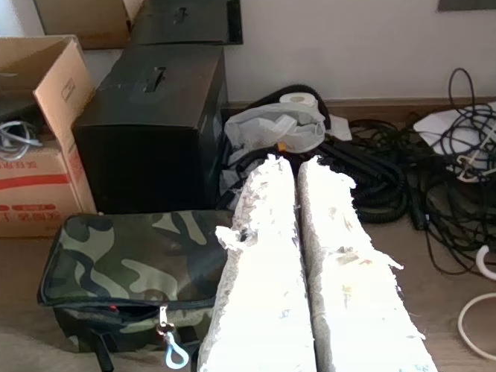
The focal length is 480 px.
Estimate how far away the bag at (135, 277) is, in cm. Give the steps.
Physical span ≈ 22.9 cm
Edges: (133, 214), (138, 349)
Span in pixels = √((138 - 133)² + (349 - 214)²) = 135 px
Depth = focal length × physical span / span in pixels = 480 × 22.9 / 135 = 81.4 cm
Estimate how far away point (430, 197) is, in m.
1.118
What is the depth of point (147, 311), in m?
0.749
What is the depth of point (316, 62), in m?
1.277
